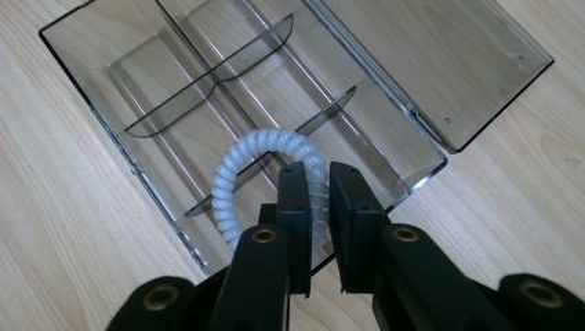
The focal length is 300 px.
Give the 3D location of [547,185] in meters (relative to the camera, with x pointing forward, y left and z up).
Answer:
(0.188, -0.162, -0.012)

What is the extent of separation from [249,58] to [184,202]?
0.320ft

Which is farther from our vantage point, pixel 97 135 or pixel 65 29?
pixel 97 135

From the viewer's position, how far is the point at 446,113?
0.640 ft

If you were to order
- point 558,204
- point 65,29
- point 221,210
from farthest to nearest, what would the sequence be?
point 558,204
point 65,29
point 221,210

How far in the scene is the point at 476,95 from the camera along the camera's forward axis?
0.647ft

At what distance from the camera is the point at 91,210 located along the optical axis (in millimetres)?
183

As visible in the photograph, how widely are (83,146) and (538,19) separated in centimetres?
31.7

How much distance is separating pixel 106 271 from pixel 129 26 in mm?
159

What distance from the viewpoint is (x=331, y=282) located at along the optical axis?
17.7 centimetres

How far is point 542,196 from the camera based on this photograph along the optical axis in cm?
18.7

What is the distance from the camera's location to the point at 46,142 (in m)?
0.190

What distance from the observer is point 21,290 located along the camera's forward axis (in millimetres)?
175

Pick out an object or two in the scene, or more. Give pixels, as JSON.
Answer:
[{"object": "white spiral hair tie", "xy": [236, 171]}, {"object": "box", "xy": [88, 90]}]

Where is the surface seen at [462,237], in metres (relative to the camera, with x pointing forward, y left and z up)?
(0.182, -0.105, -0.044)

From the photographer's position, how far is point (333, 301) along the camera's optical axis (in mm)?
175

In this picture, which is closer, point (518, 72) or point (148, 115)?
point (148, 115)

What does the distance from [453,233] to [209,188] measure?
0.153 metres
